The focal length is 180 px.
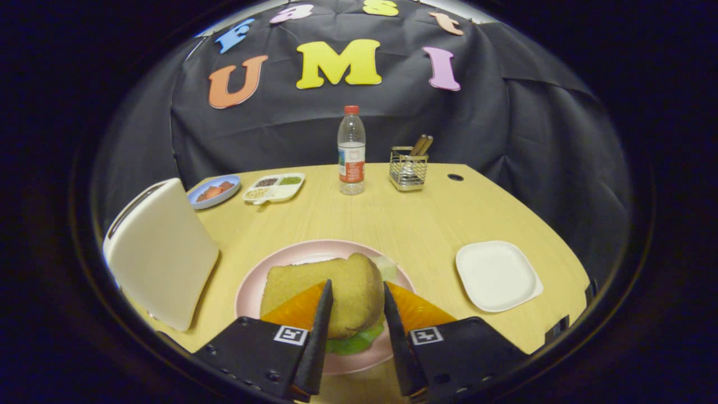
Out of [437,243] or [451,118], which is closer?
[437,243]

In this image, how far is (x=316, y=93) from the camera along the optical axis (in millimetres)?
590

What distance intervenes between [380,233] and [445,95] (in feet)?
2.659

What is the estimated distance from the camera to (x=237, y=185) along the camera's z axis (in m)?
0.436

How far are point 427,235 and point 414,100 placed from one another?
0.699 metres

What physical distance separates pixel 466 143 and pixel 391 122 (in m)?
0.419

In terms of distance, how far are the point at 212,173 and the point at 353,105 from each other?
0.773m

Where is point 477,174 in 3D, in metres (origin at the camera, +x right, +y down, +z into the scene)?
(0.469, -0.150, 0.637)

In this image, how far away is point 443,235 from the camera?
30.4cm

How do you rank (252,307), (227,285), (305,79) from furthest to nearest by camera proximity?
1. (305,79)
2. (227,285)
3. (252,307)

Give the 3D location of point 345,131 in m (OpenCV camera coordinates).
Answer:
(-0.041, -0.186, 0.362)

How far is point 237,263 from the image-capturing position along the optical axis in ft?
0.731

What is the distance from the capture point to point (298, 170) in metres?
0.606

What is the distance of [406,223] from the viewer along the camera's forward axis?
33.9cm

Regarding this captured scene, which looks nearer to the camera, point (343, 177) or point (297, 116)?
point (343, 177)

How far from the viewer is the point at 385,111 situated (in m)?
0.670

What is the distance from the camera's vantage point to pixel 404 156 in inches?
15.83

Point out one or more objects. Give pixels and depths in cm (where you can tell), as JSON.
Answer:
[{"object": "water bottle", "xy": [351, 151]}, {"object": "leafy greens", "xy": [352, 343]}, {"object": "divided white dish", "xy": [275, 188], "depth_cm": 44.5}, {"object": "white toaster", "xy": [160, 252]}, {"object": "white square tray", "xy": [496, 275], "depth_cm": 20.2}, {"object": "pink plate", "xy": [252, 292], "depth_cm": 16.1}]
